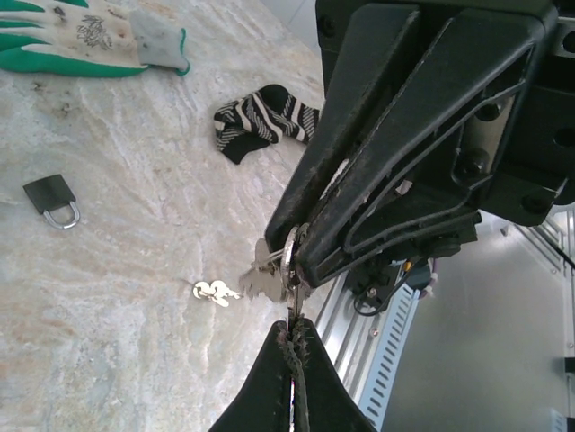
Query: If I tell someone to run a cable straight from the camera to one object, which needs more cable, the dark padlock or the striped sock seen at (265, 117)?
Result: The striped sock.
Query: In a copy of this image mirrored top-to-bottom, is the striped sock seen at (265, 117) to the left or right of the dark padlock?
Result: Right.
Query: If this shot were printed on clear film and looked at from the back, would the small silvery key seen at (295, 310) appear on the left or right of the dark padlock?
Result: Left.
Query: Sweeping the small silvery key seen at (295, 310) farther from the green-and-white glove: fingers go on which side of the small silvery key seen at (295, 310), left or right, in the camera view?
Result: Left.
Query: Were the photo reflected across its vertical midline, where would the green-and-white glove end up, left or right?
Result: Right.
Query: If they were matching objects, which would take up more pixels in this wrist-camera shot, the green-and-white glove or the small silvery key seen at (295, 310)?
Result: The small silvery key.
